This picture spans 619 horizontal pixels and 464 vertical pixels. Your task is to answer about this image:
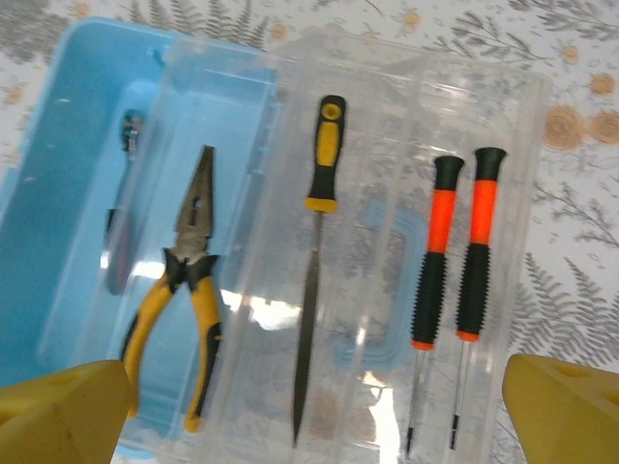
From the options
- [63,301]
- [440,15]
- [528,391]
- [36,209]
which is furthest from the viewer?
[440,15]

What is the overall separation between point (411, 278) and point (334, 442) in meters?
0.137

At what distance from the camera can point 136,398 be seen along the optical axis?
0.683ft

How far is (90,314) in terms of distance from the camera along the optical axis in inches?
11.74

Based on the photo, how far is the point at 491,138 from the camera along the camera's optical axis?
313 millimetres

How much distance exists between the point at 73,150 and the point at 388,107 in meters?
0.254

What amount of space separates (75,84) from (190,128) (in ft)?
0.282

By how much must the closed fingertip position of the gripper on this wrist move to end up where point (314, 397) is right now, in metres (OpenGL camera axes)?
(0.001, -0.091, -0.193)

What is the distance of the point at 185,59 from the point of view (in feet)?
0.788

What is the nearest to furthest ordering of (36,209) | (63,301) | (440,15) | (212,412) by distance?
(212,412) < (36,209) < (63,301) < (440,15)

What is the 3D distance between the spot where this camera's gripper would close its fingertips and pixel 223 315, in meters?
0.138

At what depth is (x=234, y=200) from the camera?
1.020 feet

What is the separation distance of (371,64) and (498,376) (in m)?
0.274

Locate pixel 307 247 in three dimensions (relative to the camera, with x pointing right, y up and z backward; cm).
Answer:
(-0.4, -1.3, -30.4)

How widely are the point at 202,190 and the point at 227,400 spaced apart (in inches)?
6.53

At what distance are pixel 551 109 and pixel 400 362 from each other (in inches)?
9.65

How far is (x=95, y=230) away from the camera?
309 millimetres

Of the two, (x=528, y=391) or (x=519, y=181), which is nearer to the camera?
(x=528, y=391)

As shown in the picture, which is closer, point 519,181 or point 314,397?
point 314,397

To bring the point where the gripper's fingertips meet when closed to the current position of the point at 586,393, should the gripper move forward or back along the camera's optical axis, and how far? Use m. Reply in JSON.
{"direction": "back", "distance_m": 0.024}

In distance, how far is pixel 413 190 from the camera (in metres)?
0.309

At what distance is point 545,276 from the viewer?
0.968ft

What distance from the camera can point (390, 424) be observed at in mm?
282

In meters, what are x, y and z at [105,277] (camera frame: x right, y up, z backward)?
(-0.164, -0.037, -0.298)

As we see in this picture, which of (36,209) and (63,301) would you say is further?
(63,301)

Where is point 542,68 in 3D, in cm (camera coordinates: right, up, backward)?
(19.8, 14.1, -32.1)

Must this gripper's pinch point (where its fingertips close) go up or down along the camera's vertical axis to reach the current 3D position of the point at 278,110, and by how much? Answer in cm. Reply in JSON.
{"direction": "up", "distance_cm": 12.0}
